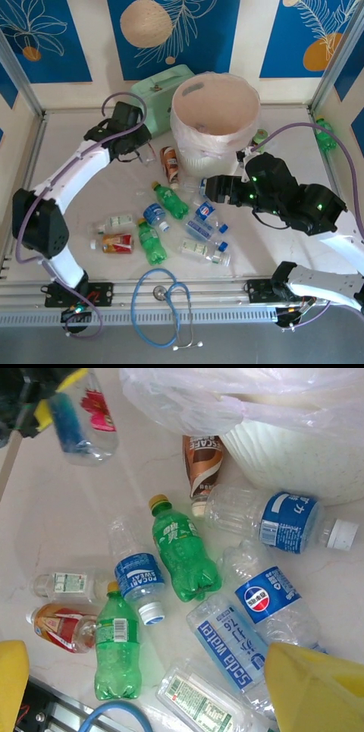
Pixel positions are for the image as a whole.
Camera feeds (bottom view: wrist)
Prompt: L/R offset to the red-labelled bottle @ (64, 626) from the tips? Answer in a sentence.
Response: I need to move sideways to line up with the red-labelled bottle @ (64, 626), and the move is 11.8 centimeters left.

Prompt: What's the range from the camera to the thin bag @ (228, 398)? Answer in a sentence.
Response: The image puts the thin bag @ (228, 398) at a depth of 18.0 centimeters.

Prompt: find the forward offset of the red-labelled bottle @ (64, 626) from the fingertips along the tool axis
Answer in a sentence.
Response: The axial distance from the jaws to the red-labelled bottle @ (64, 626) is 26.9 centimeters.

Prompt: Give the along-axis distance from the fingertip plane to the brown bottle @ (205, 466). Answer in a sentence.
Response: Looking down the gripper's axis, the fingertips are behind the brown bottle @ (205, 466) by 34.6 centimeters.

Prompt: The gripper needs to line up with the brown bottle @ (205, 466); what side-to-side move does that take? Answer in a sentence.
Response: The lateral move that lines the hand up with the brown bottle @ (205, 466) is 8.0 centimeters right.

